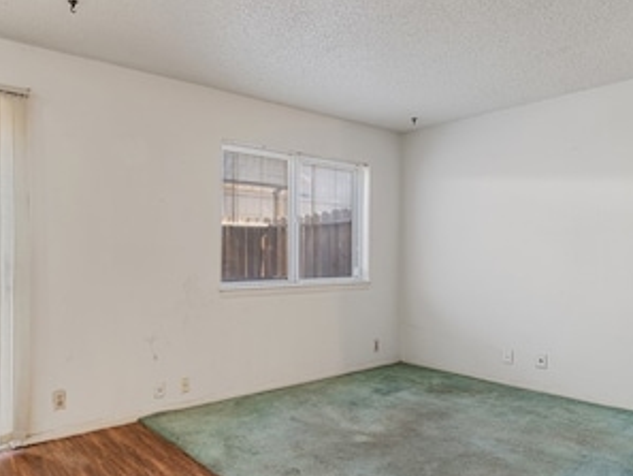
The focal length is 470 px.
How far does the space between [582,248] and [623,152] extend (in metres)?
0.77

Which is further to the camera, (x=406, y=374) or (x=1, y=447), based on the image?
(x=406, y=374)

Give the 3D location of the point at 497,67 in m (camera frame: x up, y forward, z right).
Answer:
(1.16, 3.67, 1.16)

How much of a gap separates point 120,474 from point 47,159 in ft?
6.46

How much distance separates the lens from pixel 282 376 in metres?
4.14

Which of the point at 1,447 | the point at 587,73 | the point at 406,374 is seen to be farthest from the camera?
the point at 406,374

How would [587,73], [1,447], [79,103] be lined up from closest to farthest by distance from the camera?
[1,447]
[79,103]
[587,73]

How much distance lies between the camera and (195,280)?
3.51 meters

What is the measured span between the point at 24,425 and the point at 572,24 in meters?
3.99

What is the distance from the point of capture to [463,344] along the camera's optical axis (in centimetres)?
493

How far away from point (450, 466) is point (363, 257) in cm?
251

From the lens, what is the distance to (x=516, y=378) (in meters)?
4.61

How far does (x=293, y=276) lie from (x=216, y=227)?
3.18 ft

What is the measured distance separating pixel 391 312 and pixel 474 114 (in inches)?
83.2

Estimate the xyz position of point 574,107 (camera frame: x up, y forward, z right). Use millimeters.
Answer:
(1025, 4422, 1975)

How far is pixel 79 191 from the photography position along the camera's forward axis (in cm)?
286

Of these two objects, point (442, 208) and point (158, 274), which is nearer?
point (158, 274)

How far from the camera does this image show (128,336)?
3.08 meters

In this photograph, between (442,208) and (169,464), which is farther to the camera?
(442,208)

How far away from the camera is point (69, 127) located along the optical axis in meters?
2.84

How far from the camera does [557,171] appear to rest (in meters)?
4.47

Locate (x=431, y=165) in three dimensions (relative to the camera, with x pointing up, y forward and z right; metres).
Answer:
(0.72, 5.24, 1.07)

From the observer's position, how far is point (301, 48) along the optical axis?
3065mm
